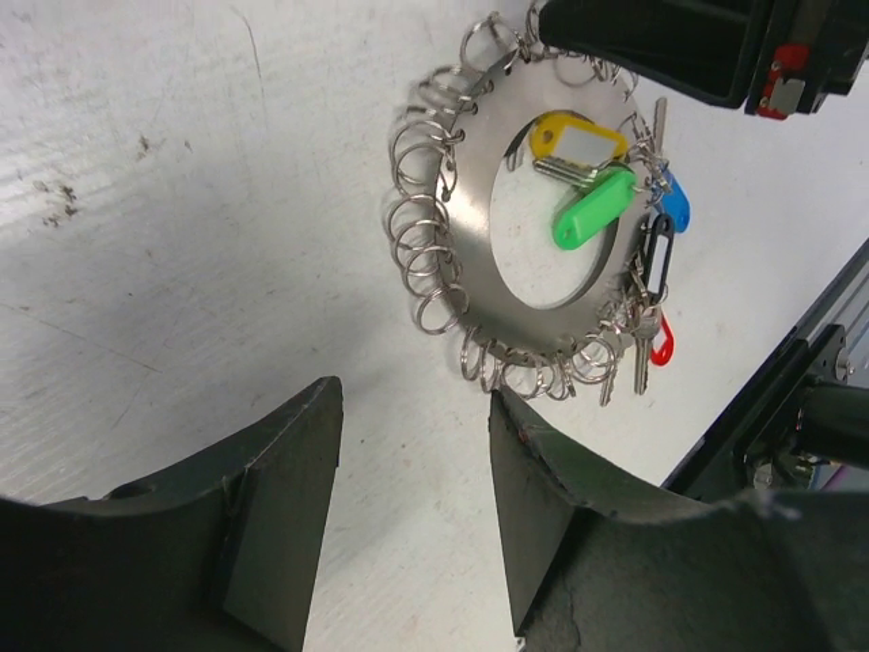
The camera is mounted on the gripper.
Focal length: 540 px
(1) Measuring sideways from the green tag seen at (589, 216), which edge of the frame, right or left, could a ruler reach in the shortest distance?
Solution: right
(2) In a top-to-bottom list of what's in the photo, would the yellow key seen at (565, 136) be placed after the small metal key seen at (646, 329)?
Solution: no
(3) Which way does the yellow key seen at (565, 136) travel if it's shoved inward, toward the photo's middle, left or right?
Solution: left
